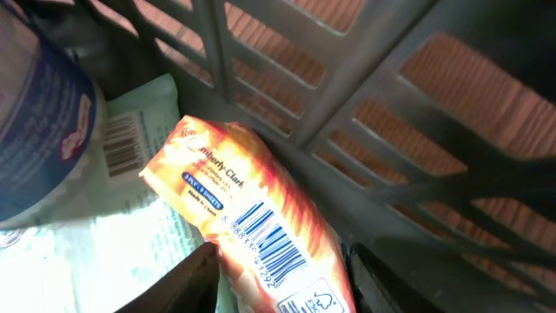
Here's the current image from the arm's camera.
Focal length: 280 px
Prompt: If a waterline drawn on the image rose steadily from its bottom edge, which of the packet located at [215, 173] or the barcode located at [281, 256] would it reach first?
Response: The barcode

Prompt: If you slide a sheet of paper down over the printed photo from its top edge, which of the barcode or the packet located at [215, 173] gets hidden first?
Response: The packet

